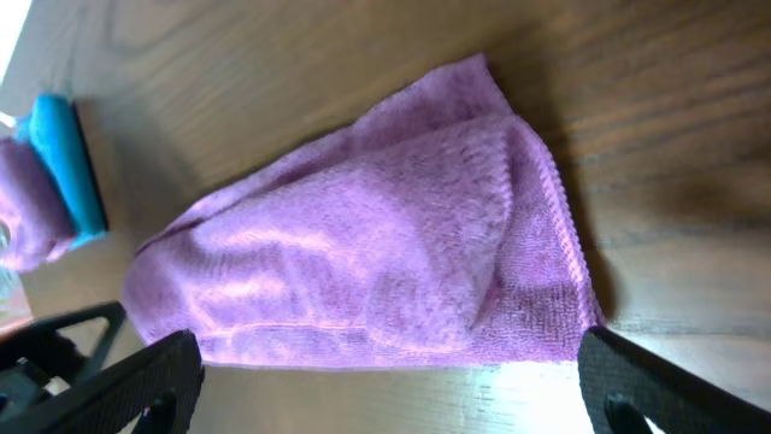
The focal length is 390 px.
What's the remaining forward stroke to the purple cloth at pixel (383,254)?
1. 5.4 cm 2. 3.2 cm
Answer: 1. 5.4 cm
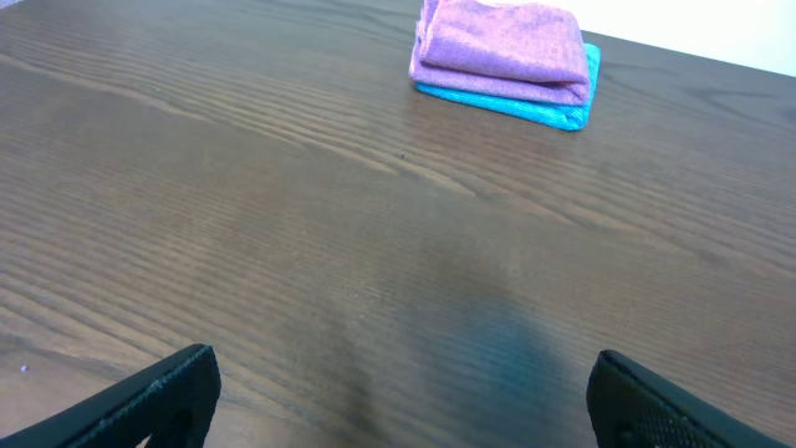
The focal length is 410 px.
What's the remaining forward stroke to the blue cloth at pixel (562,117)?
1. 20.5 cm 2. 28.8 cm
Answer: 2. 28.8 cm
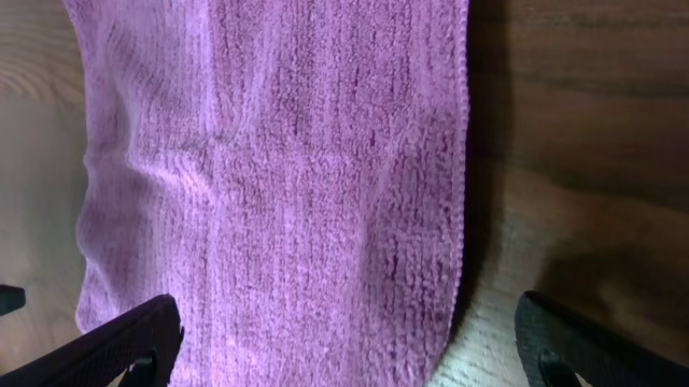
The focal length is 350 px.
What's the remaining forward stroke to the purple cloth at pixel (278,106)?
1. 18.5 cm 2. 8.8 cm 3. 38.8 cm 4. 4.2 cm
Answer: 2. 8.8 cm
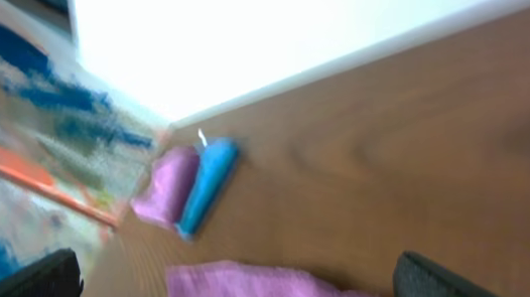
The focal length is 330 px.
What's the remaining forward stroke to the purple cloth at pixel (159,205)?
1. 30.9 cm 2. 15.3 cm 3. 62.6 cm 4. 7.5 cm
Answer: 1. 30.9 cm
